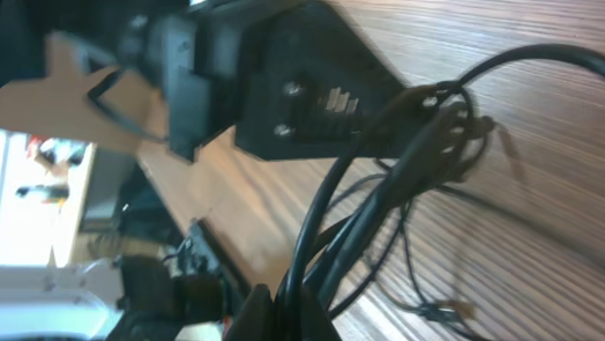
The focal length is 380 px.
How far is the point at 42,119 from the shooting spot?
2.460 feet

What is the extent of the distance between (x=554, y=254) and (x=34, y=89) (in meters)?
0.872

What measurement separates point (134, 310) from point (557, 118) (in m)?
0.391

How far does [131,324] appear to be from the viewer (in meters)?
0.361

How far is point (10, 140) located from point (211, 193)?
2.009m

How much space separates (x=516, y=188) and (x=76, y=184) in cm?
209.9

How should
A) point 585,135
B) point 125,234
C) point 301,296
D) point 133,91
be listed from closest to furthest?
point 301,296, point 585,135, point 133,91, point 125,234

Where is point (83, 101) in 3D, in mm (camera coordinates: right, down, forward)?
(-470, -149, 775)

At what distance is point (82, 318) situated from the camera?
333mm

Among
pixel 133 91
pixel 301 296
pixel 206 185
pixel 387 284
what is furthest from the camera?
pixel 133 91

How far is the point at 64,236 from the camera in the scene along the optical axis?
6.554 feet

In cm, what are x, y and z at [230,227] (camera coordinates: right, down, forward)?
(-10.3, 8.0, 53.0)

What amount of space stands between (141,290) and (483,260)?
0.325 m

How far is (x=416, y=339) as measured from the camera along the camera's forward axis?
302mm

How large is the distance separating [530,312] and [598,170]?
0.318 ft

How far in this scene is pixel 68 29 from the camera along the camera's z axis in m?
0.176

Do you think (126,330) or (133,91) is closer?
(126,330)

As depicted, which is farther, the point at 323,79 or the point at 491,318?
the point at 491,318

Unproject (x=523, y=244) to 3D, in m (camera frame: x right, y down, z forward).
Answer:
(0.145, 0.049, 0.252)

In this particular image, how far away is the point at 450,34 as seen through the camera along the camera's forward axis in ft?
0.999

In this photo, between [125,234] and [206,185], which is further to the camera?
[125,234]

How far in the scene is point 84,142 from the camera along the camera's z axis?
2.673 ft

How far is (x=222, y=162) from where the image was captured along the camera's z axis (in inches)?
22.21
